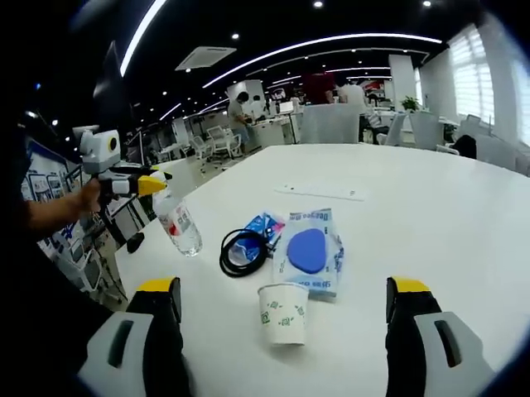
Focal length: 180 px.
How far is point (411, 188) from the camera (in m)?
0.461
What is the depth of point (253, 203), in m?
0.586
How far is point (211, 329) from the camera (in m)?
0.232
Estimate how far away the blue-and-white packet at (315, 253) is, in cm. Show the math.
Physical size ~ 14.4 cm
Edge pixels: (273, 253), (343, 253)
Size in pixels = 343 - 273 = 70 px
Distance = focal length * physical size / size in pixels = 180 * 14.4 / 70 = 37.0 cm
